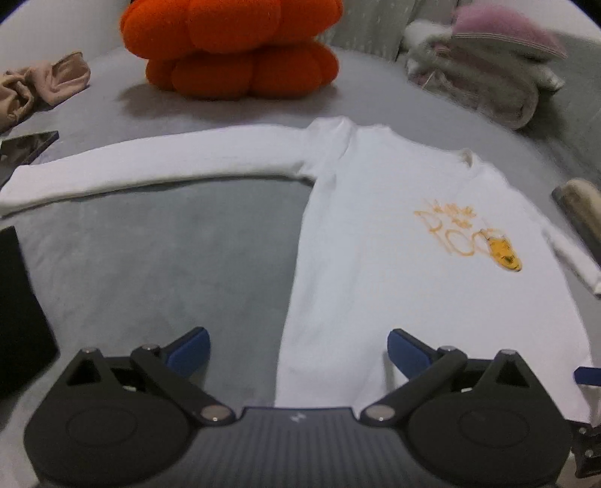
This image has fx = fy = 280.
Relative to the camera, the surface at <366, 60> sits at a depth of 869 mm.
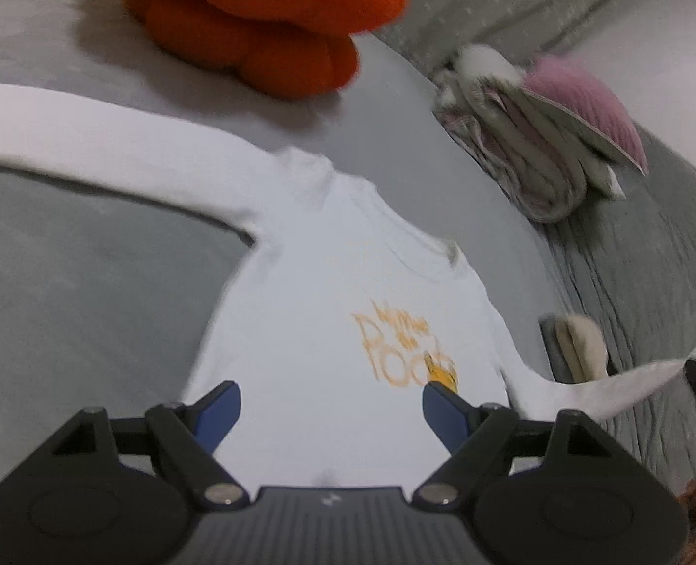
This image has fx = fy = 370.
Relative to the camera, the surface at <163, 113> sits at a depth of 255 mm.
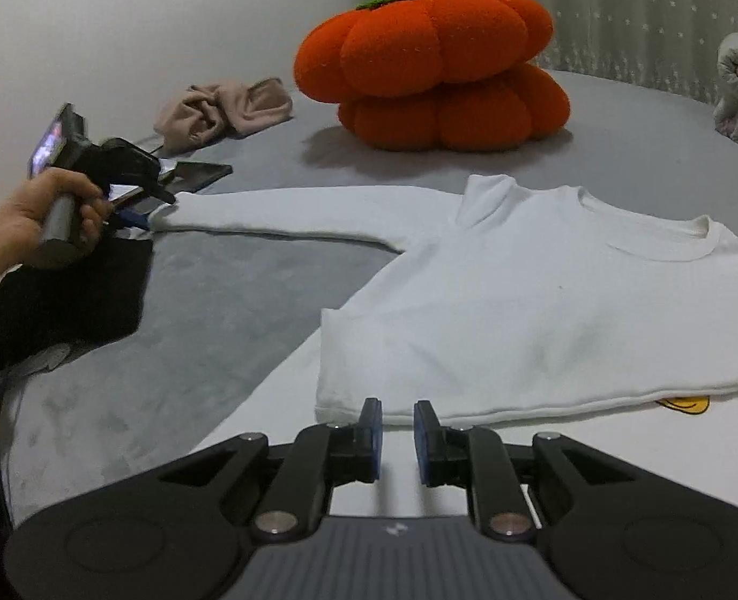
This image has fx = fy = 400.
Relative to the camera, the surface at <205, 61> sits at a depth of 1299 mm.
